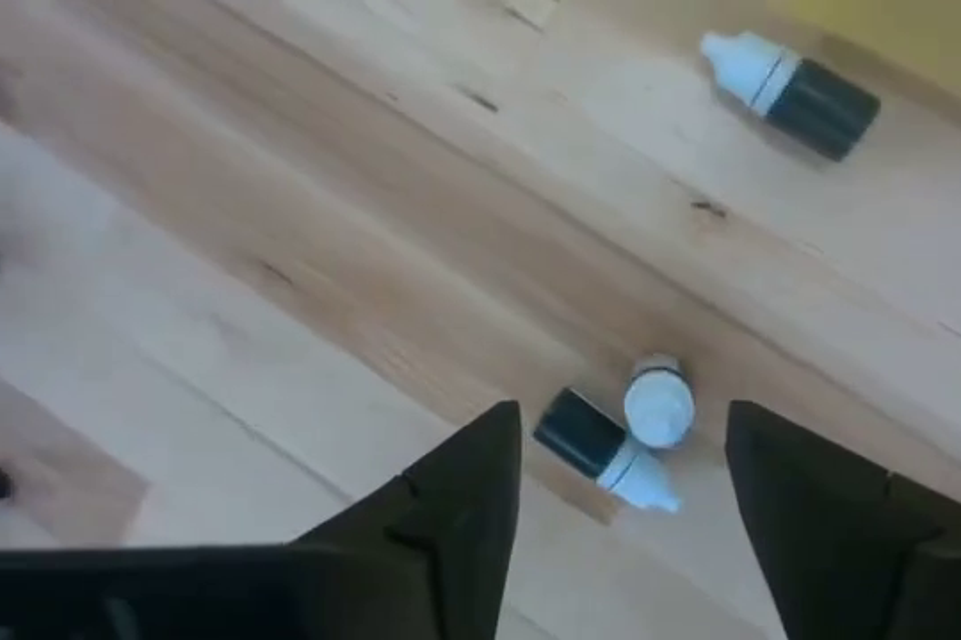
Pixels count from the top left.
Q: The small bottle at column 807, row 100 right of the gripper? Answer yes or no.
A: Yes.
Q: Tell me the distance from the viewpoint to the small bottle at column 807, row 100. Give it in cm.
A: ~14.8 centimetres.
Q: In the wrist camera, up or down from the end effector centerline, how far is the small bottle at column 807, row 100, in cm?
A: 5.8 centimetres up.
